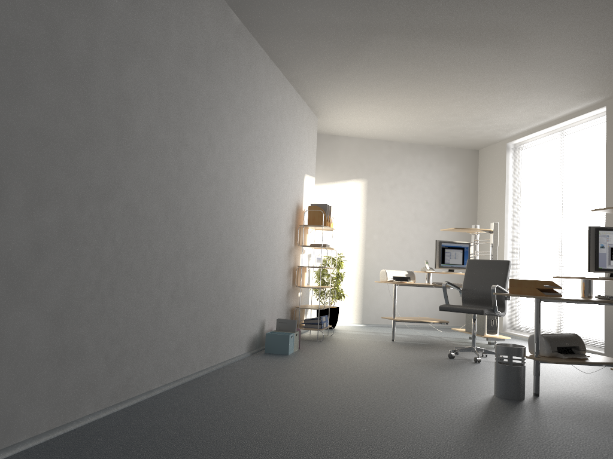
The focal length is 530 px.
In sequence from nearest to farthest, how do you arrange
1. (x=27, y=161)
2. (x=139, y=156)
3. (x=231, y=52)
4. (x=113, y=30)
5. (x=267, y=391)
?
1. (x=27, y=161)
2. (x=113, y=30)
3. (x=139, y=156)
4. (x=267, y=391)
5. (x=231, y=52)

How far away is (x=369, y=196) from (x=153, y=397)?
18.9ft

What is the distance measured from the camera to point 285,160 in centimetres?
609

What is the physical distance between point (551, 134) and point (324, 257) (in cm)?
369

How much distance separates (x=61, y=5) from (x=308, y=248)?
5.06 meters

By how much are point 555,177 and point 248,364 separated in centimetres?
513

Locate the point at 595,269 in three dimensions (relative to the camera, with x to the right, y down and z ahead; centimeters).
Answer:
(233, 33, 428)

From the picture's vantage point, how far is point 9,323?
2.26 meters

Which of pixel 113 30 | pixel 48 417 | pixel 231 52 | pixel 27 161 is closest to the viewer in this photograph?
pixel 27 161

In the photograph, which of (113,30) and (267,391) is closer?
(113,30)

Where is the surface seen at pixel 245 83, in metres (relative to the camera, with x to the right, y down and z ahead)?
(-0.55, -1.32, 4.81)

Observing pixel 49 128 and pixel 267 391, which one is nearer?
pixel 49 128

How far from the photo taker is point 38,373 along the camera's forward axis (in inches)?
95.7

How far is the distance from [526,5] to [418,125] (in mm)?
3505

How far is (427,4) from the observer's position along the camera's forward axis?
4.22 metres

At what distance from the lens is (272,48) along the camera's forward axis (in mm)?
5202

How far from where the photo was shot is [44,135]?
2.42 metres

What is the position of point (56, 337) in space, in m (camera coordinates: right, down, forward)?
(-1.19, 0.52, 2.54)

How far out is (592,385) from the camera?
439cm

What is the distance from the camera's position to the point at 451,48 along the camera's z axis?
5.01 meters

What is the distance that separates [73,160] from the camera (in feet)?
8.59

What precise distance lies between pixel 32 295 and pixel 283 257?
3.85 meters

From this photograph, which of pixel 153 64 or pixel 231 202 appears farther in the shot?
pixel 231 202
